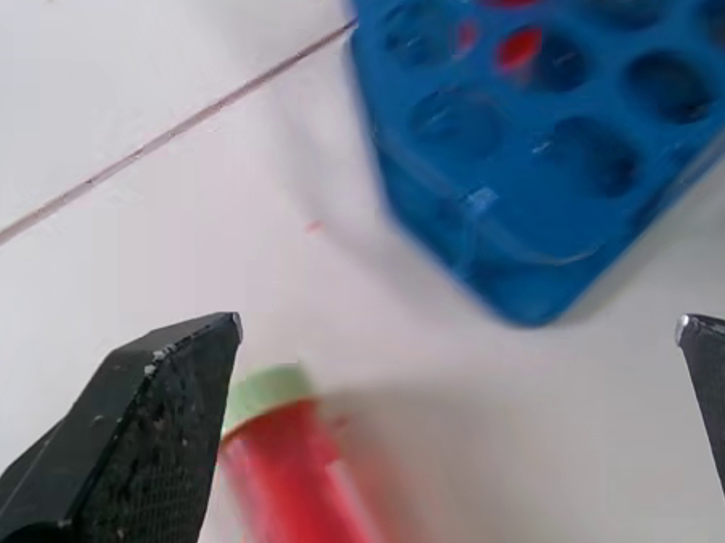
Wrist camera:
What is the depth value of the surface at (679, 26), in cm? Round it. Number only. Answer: 19
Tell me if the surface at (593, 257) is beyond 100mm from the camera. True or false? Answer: true
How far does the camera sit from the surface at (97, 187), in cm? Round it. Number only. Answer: 23
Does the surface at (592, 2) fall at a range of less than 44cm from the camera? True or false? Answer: true
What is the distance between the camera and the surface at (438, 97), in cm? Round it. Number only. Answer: 18
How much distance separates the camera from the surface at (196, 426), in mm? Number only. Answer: 84
